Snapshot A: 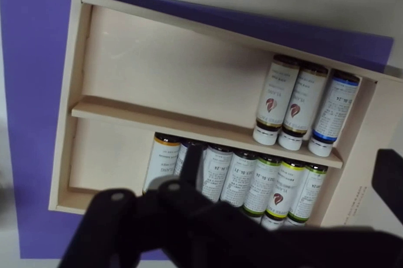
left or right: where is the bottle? right
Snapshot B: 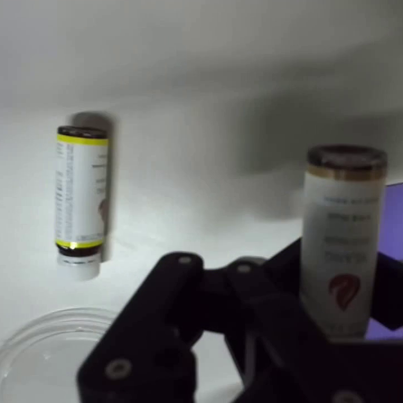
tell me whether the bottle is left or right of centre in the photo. left
